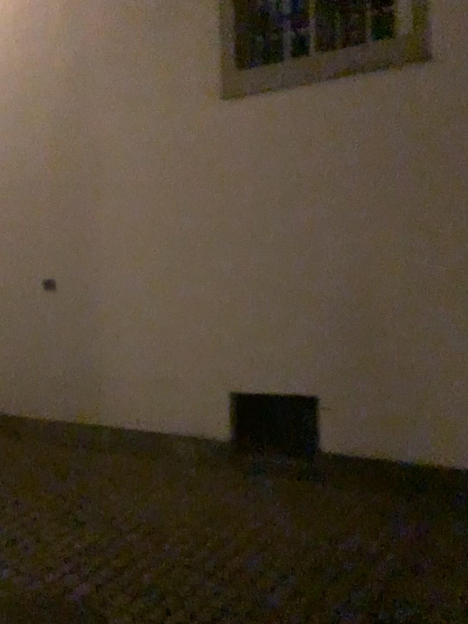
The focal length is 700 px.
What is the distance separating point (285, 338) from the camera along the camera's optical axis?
4.27 metres

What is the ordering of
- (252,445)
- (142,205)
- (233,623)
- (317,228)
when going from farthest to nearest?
(142,205) → (252,445) → (317,228) → (233,623)

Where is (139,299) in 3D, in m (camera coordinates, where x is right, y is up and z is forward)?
(-0.66, 0.09, 4.84)

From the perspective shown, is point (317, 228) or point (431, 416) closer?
point (431, 416)

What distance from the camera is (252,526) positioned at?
3771 millimetres

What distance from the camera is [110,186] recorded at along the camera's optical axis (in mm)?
4905

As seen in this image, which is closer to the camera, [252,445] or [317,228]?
[317,228]

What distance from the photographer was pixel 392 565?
3269 mm

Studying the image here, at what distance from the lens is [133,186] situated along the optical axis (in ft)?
15.8

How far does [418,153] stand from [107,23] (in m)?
2.40

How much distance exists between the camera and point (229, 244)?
14.6 ft

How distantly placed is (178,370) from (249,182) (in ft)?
4.35

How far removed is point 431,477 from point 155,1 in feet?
11.4

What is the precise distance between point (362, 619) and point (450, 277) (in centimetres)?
182

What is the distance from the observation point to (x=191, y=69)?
4.55m

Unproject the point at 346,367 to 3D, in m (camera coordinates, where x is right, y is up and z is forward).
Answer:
(0.65, -0.32, 4.09)

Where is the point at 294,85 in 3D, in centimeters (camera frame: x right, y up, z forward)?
(37, 136, 423)

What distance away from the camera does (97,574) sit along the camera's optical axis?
3.30 metres

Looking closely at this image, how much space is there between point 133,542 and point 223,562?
534 millimetres

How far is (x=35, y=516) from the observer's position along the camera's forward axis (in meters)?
3.99

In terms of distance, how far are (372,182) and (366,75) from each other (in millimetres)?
606

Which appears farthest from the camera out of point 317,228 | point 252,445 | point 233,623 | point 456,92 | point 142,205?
point 142,205
